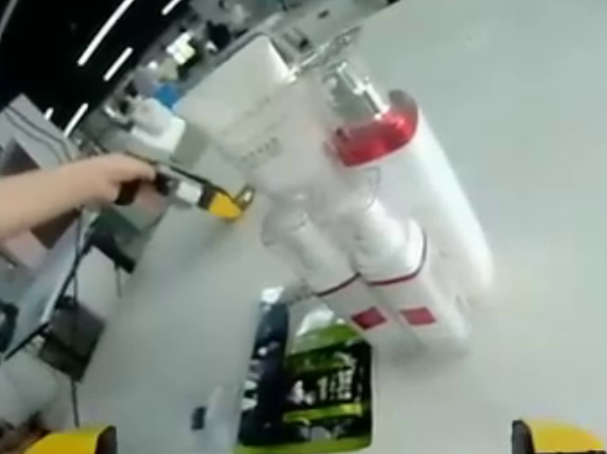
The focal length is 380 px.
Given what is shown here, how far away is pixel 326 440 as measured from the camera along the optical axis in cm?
20.8

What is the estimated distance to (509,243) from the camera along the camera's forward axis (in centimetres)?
22.4

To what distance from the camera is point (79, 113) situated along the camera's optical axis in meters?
4.048

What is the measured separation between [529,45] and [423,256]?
39.5cm

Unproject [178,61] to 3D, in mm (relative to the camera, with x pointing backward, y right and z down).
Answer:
(-4235, -1549, -2087)

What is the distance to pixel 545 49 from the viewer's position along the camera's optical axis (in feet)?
1.131

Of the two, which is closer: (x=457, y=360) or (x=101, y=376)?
(x=457, y=360)

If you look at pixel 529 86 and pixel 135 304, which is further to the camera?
pixel 135 304

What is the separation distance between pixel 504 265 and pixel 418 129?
0.385 feet

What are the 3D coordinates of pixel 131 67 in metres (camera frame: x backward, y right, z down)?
(-4.096, -2.127, -2.040)

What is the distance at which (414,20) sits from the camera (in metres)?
0.724

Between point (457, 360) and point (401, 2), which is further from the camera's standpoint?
point (401, 2)

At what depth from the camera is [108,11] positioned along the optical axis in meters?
3.490

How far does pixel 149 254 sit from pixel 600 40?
0.827 metres

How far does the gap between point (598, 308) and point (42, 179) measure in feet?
1.776

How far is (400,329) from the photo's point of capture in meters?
0.193

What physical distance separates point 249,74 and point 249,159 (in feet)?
0.146

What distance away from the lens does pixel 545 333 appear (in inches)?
6.65

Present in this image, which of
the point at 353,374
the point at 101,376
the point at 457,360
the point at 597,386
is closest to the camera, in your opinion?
the point at 597,386

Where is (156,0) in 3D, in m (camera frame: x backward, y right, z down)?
(-3.741, -1.755, -2.769)

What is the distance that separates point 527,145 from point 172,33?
4795 mm

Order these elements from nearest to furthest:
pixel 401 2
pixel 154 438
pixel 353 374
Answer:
pixel 353 374, pixel 154 438, pixel 401 2

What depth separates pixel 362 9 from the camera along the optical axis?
7.170 feet
